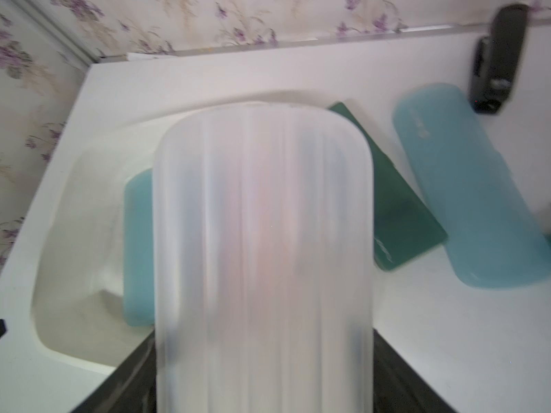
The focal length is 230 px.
### How far back from the lens is the light blue case @ 472,193? A rough figure will do.
Depth: 25 cm.

### which one is more distant pixel 354,70 or pixel 127,55
Pixel 127,55 is the farther one.

### Which is closer: pixel 33,172, pixel 128,250?
Closer: pixel 128,250

### Which has the larger distance to the camera, pixel 396,312 or pixel 86,32?
Pixel 86,32, by depth.

### Tell me the distance from the camera to pixel 459,148. A rough figure will do.
26 cm or so.

### What's the spatial distance between pixel 354,70 and the light blue case @ 472,193? A rough figure will do.
My estimate is 21 cm.

### I'm wondering how far pixel 127,55 is from pixel 128,250. A rough figure will do.
Approximately 43 cm.

